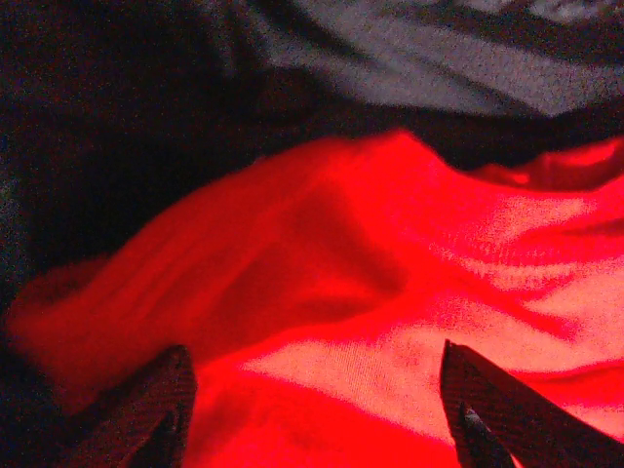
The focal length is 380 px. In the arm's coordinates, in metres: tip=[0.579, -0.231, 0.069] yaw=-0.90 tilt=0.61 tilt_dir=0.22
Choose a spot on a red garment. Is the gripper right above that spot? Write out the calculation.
Red garment: pixel (390, 293)
Where the gripper would land: (308, 355)
Gap right in the picture: about 0.023 m
Gap up in the picture: about 0.016 m
Picture right, in the arm's axes = (cos(yaw), sin(yaw)) = (cos(-0.90), sin(-0.90)) = (0.622, -0.783)
Picture up, in the arm's axes = (-sin(yaw), cos(yaw)) = (0.783, 0.622)
Move = gap right * picture right + gap up * picture up = 0.023 * (0.622, -0.783) + 0.016 * (0.783, 0.622) = (0.027, -0.008) m
Target = tip + move = (0.579, -0.231) + (0.027, -0.008) = (0.606, -0.239) m
Distance to move = sqrt(0.027^2 + (-0.008)^2) = 0.028 m
Lined up (within 0.02 m)? 0.028 >= 0.02, so no
